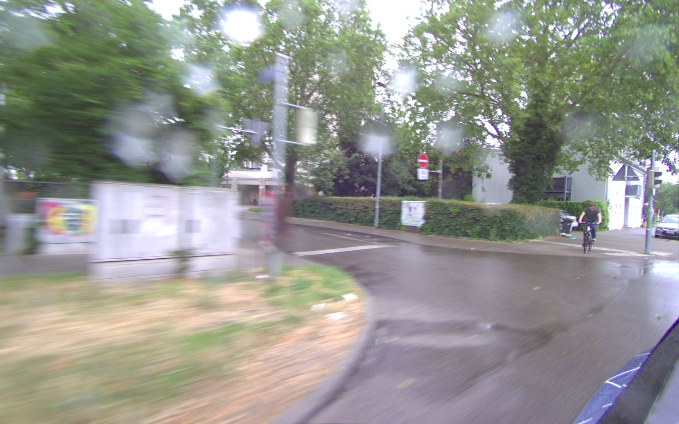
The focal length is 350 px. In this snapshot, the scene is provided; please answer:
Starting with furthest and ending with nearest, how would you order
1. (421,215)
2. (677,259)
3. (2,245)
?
(421,215) → (677,259) → (2,245)

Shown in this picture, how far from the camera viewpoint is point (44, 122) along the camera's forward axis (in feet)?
23.0

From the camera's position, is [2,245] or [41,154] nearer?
[2,245]

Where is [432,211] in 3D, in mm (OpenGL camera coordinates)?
(4393, -160, -15763)

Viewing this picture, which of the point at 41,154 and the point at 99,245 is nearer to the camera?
the point at 99,245

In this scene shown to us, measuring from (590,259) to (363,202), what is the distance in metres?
10.9

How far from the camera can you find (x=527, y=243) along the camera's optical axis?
44.9 ft

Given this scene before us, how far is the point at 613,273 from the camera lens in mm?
8110

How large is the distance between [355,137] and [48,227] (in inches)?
949

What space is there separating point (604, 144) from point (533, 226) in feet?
33.7

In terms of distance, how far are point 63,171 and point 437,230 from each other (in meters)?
13.1

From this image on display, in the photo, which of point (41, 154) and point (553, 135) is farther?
point (553, 135)

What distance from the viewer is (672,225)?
68.3ft

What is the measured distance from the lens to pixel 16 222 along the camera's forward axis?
6.37 m

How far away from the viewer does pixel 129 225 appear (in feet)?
16.6

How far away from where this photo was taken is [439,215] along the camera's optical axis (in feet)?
50.7

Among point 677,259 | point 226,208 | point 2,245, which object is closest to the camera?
point 226,208

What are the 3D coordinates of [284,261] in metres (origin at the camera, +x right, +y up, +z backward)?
(-1.15, -1.19, -8.02)

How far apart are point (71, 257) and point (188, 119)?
3.52 meters

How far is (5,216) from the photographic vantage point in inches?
257

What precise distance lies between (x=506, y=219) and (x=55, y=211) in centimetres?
1445

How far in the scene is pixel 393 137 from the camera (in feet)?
96.5

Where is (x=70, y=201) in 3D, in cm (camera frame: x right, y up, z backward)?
(-507, 13, -673)
